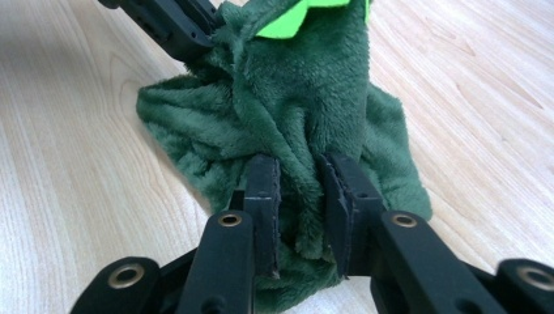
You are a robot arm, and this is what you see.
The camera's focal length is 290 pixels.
From the camera's point of view, is the point at (213, 196) or the point at (62, 109) farther away? Answer: the point at (62, 109)
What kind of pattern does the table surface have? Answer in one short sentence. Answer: It has a pale wood grain pattern.
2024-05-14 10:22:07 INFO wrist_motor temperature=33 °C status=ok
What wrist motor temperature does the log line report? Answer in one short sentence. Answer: The log line reports a wrist motor temperature of 33 °C.
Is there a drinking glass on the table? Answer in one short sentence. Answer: No, there is no drinking glass in view.
Checking: how far is the cloth at (294, 98) from my camera right now? Answer: ~0.106 m
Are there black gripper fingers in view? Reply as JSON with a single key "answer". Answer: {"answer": "yes"}
Depth estimate for the point at (284, 168), please. Answer: ~0.102 m
